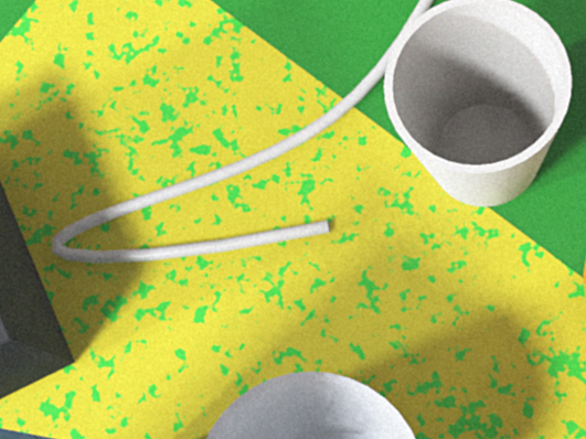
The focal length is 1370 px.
**Question:** Tell me if the cup at (479,95) is nearer to the camera than 1000 millimeters. Return a boolean.
**Answer:** true

**Question:** What's the additional depth of the surface at (108,127) compared with the surface at (555,63) in millimeters? Leave out the unit.
**Answer:** 124

**Question:** Please tell me the depth of the surface at (571,100) as seen from the camera. Report lengths in millimeters. Leave out the unit.
**Answer:** 611

**Question:** Tell me the distance from the viewpoint to the surface at (511,114). Report lengths in millimeters. Leave out the unit.
**Answer:** 610

**Question:** Estimate, in the real 3D scene, the distance from the surface at (380,160) to the cup at (479,95). Report lengths in millimeters. Leave out the unit.
**Answer:** 54

**Question:** The surface at (380,160) vs the surface at (564,108), which is nearer the lens?
**Answer:** surface at (564,108)

